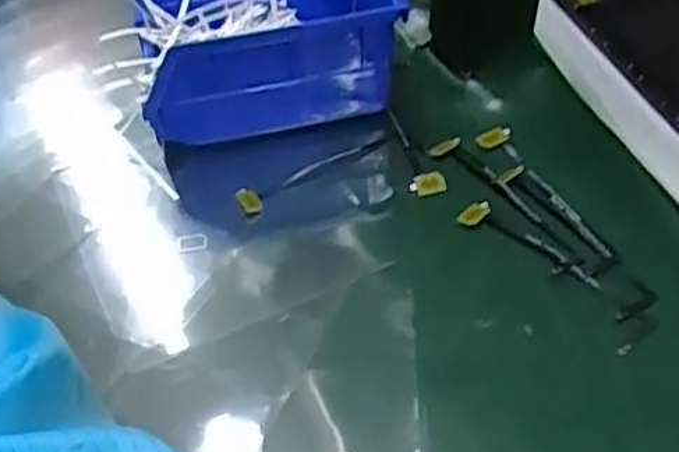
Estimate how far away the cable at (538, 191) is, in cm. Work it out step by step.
Endpoints: (483, 130), (606, 270)
Real span ≈ 9.2 cm
Span in pixels = √((606 − 483)² + (270 − 130)²) = 186 px
Focal length ≈ 810 px
Depth = focal length × real span / span in pixels = 810 × 9.2 / 186 = 40.1 cm
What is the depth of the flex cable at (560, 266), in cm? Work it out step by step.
Endpoints: (480, 201), (646, 336)
Real span ≈ 9.8 cm
Span in pixels = √((646 − 480)² + (336 − 201)²) = 214 px
Depth = focal length × real span / span in pixels = 810 × 9.8 / 214 = 37.1 cm
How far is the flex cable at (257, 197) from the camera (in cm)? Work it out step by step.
Endpoints: (245, 218), (406, 132)
Real span ≈ 9.5 cm
Span in pixels = √((406 − 245)² + (218 − 132)²) = 183 px
Depth = focal length × real span / span in pixels = 810 × 9.5 / 183 = 42.0 cm
